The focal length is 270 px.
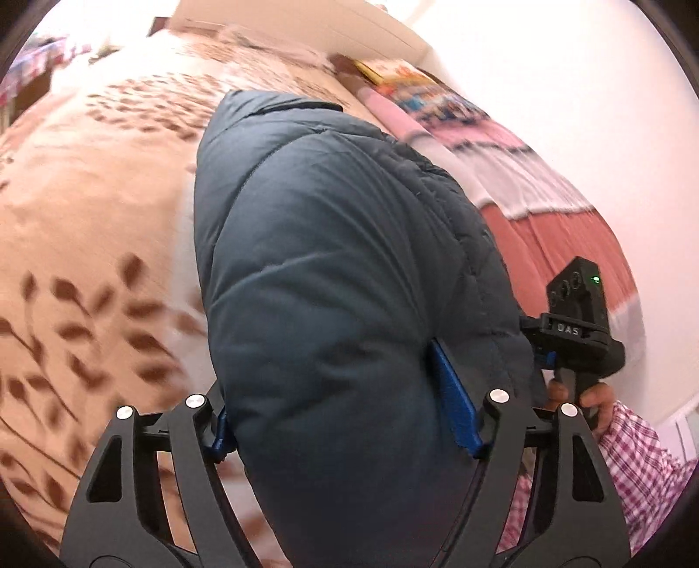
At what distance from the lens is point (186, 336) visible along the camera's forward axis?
167 mm

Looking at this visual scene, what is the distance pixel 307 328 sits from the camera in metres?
0.089

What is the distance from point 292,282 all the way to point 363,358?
37 mm

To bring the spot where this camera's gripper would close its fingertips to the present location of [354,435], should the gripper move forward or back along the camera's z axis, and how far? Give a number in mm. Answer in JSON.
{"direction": "back", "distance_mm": 49}

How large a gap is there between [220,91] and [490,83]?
1.441 m

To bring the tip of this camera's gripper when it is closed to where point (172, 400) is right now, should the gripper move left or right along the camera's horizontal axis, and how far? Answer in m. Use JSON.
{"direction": "left", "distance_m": 0.115}

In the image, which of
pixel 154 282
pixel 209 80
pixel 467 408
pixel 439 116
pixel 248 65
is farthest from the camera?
pixel 439 116

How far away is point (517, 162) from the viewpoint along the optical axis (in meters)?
0.739

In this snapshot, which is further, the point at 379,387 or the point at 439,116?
the point at 439,116

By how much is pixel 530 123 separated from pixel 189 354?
1449 millimetres

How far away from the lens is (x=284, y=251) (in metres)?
0.098

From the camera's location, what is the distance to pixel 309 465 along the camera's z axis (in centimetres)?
7.5

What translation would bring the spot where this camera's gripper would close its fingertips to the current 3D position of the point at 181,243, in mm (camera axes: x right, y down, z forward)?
(-148, -67, 76)

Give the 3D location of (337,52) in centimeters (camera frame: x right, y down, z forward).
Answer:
(-5.4, -145.8, 124.5)

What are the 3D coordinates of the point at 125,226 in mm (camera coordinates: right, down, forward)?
(-204, -49, 181)

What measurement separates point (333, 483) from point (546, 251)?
0.725 m

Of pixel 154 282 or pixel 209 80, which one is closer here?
pixel 154 282

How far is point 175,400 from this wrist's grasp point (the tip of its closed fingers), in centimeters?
12.2

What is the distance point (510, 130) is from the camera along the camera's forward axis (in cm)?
88.0

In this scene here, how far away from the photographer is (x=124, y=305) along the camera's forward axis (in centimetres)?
14.9

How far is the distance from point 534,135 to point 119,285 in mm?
1425

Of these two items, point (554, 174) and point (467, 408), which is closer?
point (467, 408)

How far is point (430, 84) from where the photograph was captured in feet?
3.359

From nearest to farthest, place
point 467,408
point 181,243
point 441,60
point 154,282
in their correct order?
point 467,408 < point 154,282 < point 181,243 < point 441,60

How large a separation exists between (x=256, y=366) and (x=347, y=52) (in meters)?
1.933

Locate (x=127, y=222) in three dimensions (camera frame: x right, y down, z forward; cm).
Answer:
(-20.5, -5.4, 18.3)

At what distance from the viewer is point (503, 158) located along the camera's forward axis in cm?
73.9
